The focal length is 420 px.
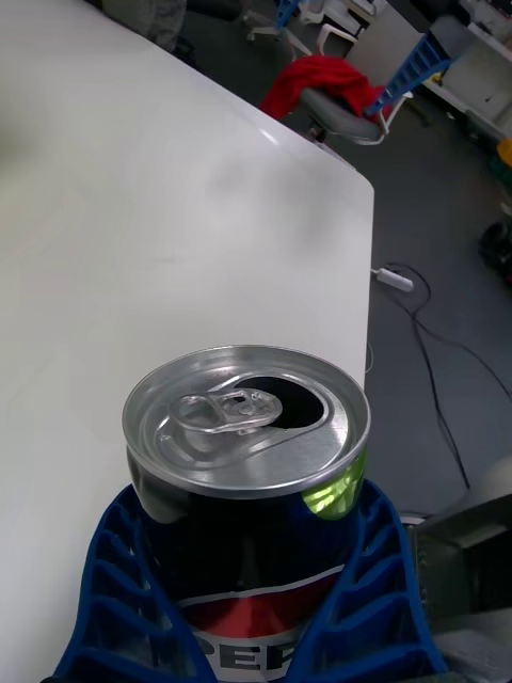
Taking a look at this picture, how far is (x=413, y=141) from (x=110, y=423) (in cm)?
431.3

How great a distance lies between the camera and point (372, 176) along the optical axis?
2954 millimetres

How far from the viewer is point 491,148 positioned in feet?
15.792

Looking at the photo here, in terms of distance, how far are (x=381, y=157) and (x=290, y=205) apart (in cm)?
306.4

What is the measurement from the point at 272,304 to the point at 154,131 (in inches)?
11.68

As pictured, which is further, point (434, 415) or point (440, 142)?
point (440, 142)

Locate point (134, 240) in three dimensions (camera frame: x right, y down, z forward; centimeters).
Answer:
(-11.9, -10.3, 41.7)

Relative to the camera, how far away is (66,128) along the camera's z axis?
471 mm

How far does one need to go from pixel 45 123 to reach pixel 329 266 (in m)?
0.369

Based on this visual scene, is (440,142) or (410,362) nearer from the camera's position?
(410,362)

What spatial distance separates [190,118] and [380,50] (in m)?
2.076

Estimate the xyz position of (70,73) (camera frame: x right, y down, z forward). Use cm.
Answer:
(-24.0, -35.4, 54.2)

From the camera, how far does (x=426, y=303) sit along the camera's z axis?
2.249 meters

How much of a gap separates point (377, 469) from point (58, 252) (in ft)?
4.452

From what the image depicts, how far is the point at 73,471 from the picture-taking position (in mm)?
270

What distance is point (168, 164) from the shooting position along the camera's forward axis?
1.700 feet

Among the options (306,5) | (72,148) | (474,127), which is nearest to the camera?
(72,148)

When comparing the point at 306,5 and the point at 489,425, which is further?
the point at 306,5

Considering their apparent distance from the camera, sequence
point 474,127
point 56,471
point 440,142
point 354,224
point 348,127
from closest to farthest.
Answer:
point 56,471, point 354,224, point 348,127, point 440,142, point 474,127

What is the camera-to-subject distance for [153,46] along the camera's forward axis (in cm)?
69.9

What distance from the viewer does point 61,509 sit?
25.4 cm

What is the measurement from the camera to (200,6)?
206.1cm

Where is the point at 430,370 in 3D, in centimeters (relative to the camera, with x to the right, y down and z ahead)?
(80.8, 12.4, 192.2)
